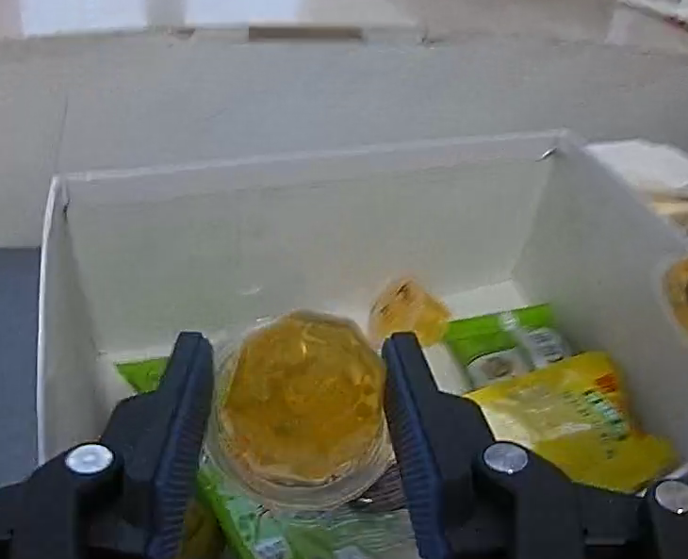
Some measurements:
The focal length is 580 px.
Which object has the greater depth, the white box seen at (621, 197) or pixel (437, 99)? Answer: pixel (437, 99)
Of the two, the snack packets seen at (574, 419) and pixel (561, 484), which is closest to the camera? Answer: pixel (561, 484)
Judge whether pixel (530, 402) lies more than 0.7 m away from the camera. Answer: no
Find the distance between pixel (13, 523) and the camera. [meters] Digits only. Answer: 0.069
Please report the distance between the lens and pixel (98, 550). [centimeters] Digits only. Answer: 7.0
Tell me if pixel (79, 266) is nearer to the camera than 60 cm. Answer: yes
